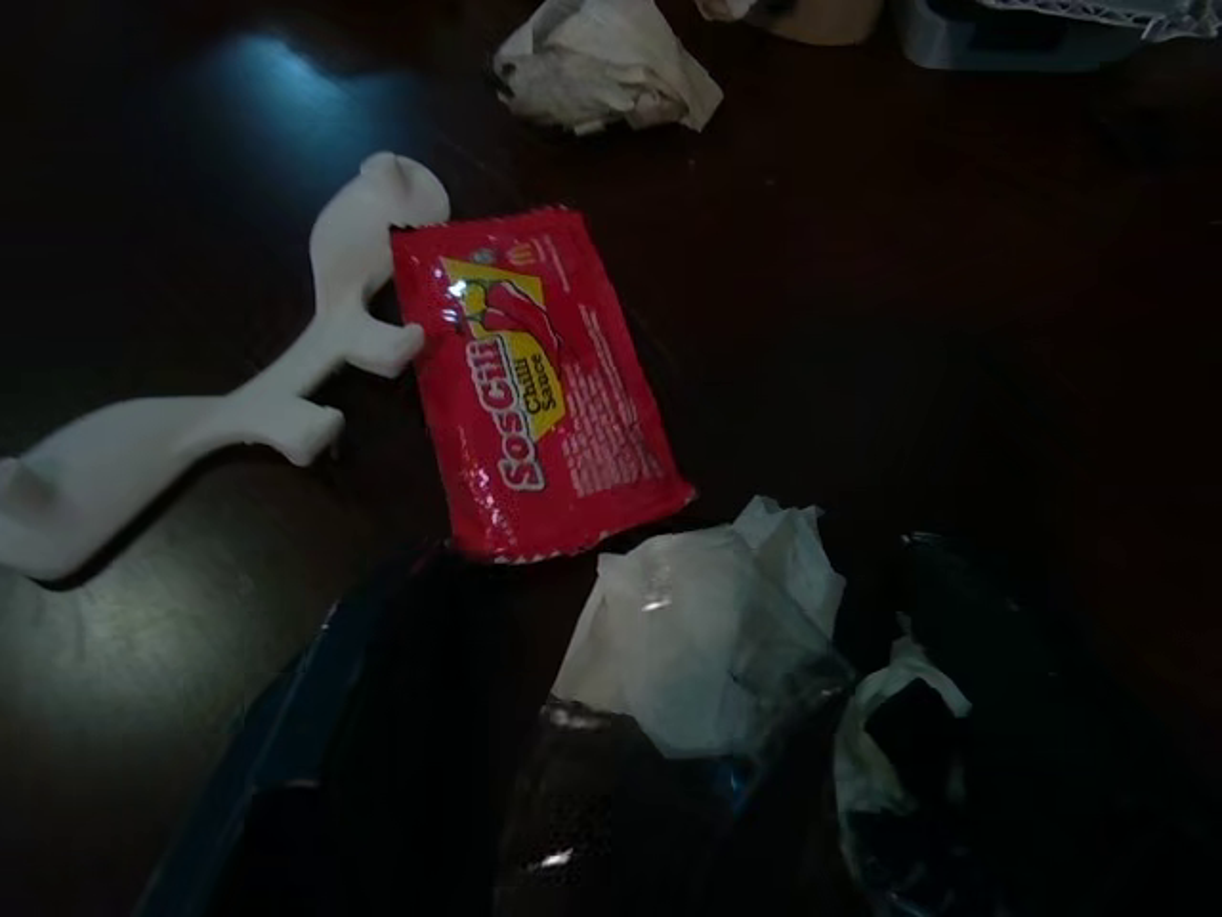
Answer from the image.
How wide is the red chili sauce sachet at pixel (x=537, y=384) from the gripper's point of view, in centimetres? 3.4
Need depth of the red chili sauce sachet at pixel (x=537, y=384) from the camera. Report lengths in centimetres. 11.5
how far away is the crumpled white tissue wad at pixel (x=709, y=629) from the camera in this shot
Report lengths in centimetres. 9.3
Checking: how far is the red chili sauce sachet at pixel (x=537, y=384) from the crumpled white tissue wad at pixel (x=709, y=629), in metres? 0.045
